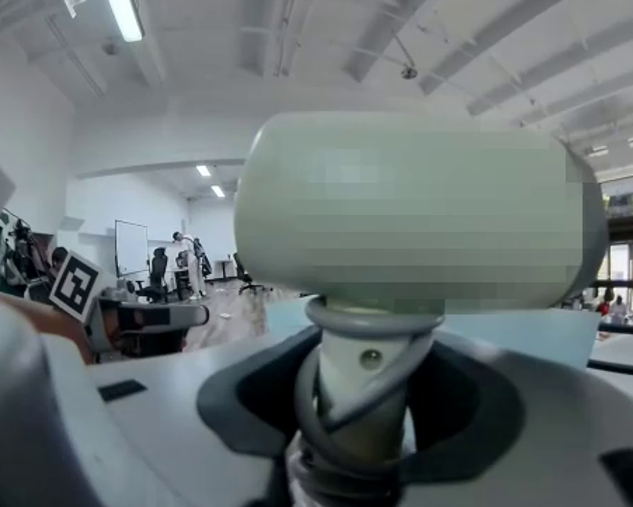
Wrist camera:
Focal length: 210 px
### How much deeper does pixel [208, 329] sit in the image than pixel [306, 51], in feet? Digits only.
3.1

